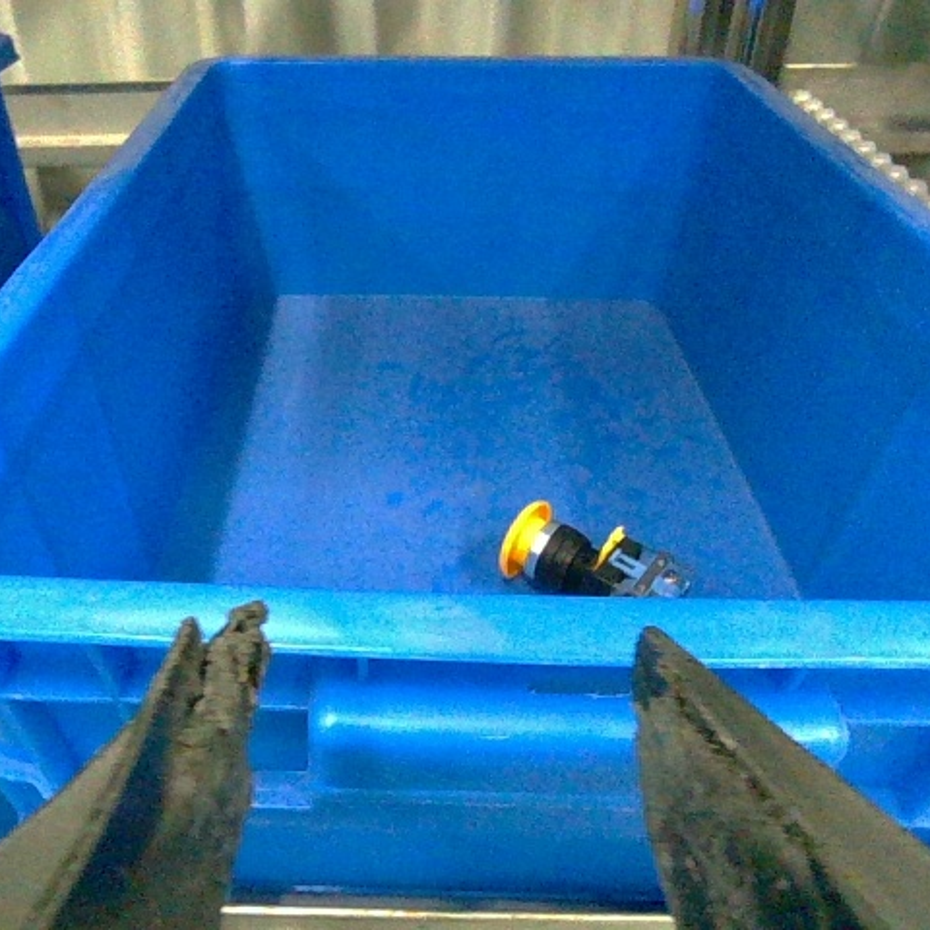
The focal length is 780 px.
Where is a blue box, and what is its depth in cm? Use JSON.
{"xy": [365, 305], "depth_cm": 56.7}
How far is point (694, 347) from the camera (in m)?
0.491
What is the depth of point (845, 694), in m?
0.157
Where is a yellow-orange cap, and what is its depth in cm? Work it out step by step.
Pixel: (537, 514)
Edges: (502, 572), (543, 500)
Size in pixels = sqrt((543 - 502)^2 + (572 - 500)^2) = 83 px
True size ≈ 3.9 cm
Depth = focal length * true size / size in pixels = 780 * 3.9 / 83 = 36.7 cm
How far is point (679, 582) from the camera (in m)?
0.327
